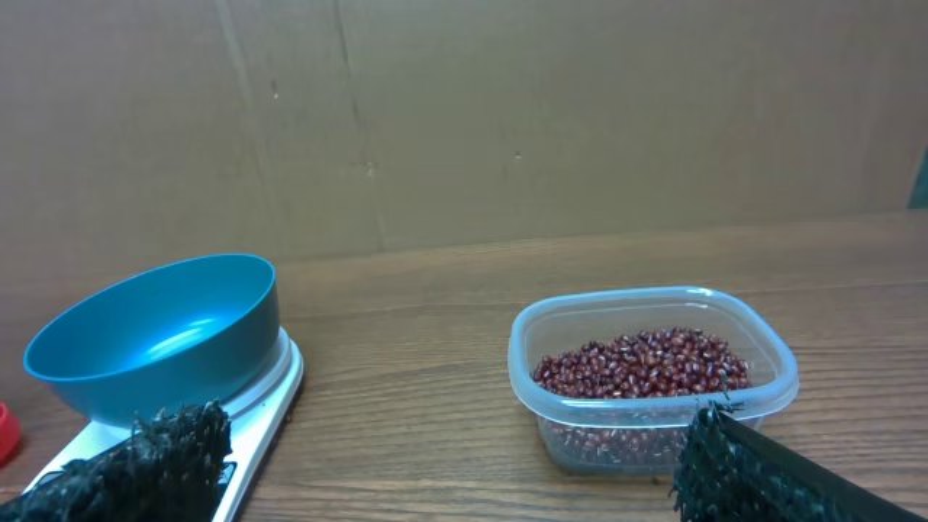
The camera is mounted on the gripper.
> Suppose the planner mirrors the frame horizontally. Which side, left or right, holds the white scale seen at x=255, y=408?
Right
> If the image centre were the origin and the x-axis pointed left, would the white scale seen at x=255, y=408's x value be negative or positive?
Positive
